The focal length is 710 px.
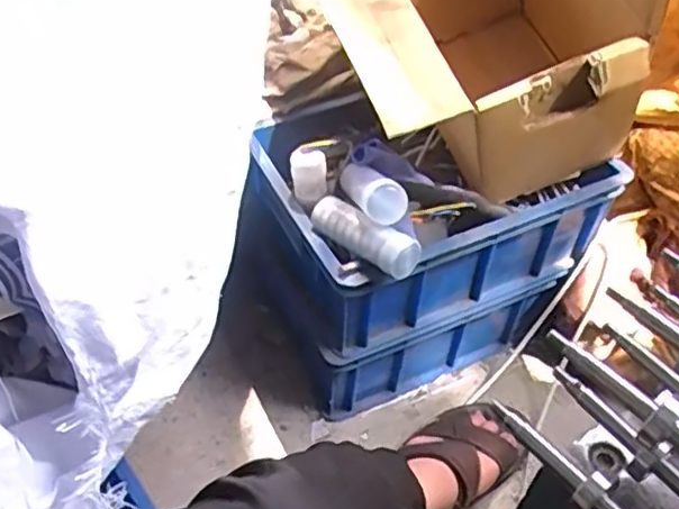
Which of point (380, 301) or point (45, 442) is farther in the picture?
point (380, 301)

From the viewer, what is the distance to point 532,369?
0.998 m

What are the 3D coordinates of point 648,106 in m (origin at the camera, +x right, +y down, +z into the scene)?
(0.429, -0.206, 0.994)

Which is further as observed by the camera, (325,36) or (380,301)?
(325,36)

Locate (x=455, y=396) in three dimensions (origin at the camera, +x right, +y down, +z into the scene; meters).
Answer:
(0.162, 0.197, 0.982)

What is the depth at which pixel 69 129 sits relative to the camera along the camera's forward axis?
0.798 m

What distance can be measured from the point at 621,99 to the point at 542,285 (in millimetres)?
286

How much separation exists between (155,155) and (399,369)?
41.3 cm

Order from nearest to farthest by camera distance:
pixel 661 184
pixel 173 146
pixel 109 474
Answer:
pixel 109 474, pixel 173 146, pixel 661 184

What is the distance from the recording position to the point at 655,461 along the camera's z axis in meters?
0.392

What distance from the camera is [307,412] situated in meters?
0.947

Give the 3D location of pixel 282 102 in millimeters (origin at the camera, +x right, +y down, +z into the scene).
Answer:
(-75, -200, 936)

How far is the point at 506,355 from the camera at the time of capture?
102.2 cm

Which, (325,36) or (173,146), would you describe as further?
(325,36)

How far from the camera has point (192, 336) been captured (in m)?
0.679

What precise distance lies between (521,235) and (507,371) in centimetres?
24.2

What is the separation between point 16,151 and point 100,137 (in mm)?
101

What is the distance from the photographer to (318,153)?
31.40 inches

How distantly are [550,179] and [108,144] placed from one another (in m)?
0.533

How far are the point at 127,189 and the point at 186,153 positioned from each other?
0.093m

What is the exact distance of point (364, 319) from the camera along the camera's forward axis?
79.6 cm

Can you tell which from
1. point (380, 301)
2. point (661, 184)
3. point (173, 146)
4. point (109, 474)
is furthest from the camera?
point (661, 184)

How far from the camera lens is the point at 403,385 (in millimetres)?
977
